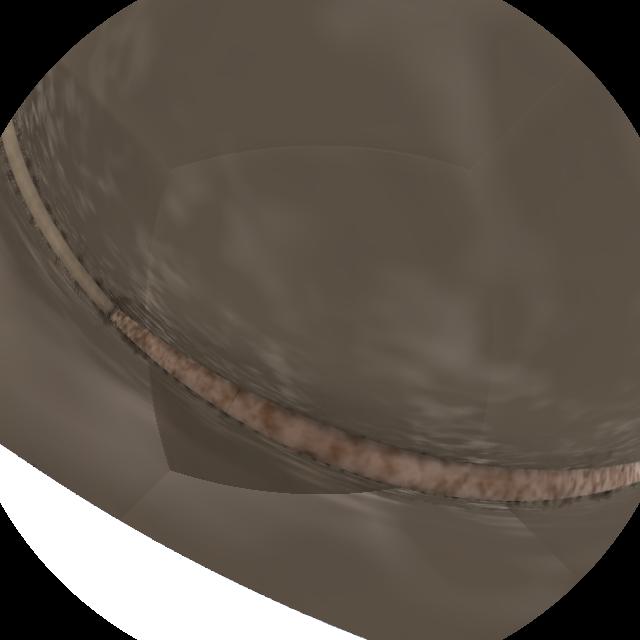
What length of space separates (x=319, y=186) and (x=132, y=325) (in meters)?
1.166

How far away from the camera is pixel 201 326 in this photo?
254mm

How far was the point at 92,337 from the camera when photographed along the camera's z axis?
0.185 ft

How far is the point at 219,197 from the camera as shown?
83mm

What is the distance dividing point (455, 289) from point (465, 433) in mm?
215

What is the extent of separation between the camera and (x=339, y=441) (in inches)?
16.93

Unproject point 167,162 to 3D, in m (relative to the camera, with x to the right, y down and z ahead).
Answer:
(-0.076, -0.079, 0.072)

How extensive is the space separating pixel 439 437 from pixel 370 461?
21.8cm

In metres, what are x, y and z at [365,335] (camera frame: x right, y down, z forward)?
(0.025, 0.009, 0.122)

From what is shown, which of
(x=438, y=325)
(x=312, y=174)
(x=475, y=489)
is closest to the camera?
(x=312, y=174)

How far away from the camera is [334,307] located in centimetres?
11.4

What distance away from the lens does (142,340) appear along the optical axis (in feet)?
2.373

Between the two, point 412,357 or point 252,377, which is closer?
point 412,357

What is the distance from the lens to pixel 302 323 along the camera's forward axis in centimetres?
14.1

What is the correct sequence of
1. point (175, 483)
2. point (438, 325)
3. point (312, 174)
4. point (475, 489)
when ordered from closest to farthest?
point (175, 483) → point (312, 174) → point (438, 325) → point (475, 489)

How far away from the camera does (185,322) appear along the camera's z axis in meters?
0.280

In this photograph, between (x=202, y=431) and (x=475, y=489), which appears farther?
(x=475, y=489)

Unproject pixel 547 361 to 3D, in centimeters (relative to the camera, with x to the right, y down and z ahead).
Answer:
(11.9, 2.2, 7.1)

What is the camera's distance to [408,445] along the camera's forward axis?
339 mm

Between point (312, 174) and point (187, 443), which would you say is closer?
point (187, 443)

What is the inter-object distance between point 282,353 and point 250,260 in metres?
0.108

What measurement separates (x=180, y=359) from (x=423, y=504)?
2.479 ft

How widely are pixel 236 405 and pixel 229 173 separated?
55.3 cm
